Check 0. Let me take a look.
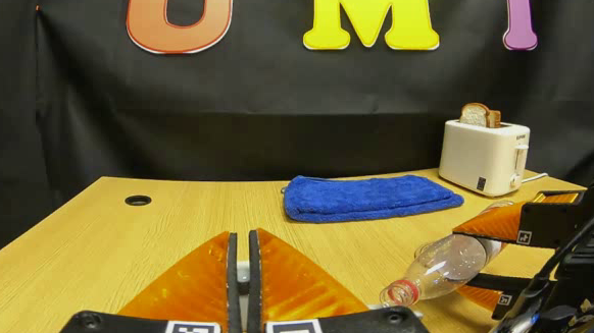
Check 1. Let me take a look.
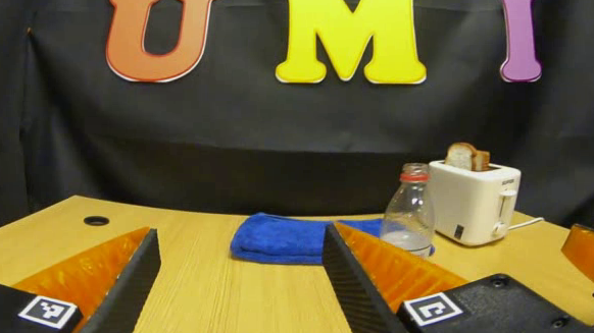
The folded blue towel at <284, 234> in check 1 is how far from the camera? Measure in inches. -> The folded blue towel at <284, 234> in check 1 sits about 23.0in away.
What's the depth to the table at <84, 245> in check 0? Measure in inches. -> Somewhere near 15.8in.
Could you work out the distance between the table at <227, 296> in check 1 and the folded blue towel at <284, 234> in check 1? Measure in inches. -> I get 7.7in.
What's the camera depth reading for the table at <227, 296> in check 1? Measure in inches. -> 16.2in.
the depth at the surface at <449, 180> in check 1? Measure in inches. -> Depth: 23.9in.
